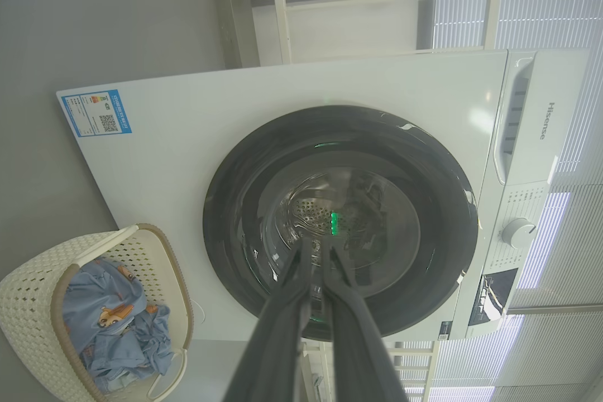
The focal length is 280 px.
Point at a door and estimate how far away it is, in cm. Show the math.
Position in the image: (234, 223)
Edges: (206, 194), (475, 237)
Size in the image = √((475 − 206)² + (237 − 194)²) = 272 px
Physical size ≈ 43.6 cm
Distance = focal length × physical size / size in the image = 280 × 43.6 / 272 = 44.9 cm
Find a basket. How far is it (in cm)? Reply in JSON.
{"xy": [22, 295], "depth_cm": 31.9}
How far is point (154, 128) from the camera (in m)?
0.420
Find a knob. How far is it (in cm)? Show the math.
Position in the image: (518, 231)
Edges: (511, 246), (527, 220)
Size in the image = √((527 − 511)² + (246 − 220)²) = 31 px
Physical size ≈ 5.1 cm
Distance = focal length × physical size / size in the image = 280 × 5.1 / 31 = 46.1 cm
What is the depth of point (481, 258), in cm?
49.7
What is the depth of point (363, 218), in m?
0.515
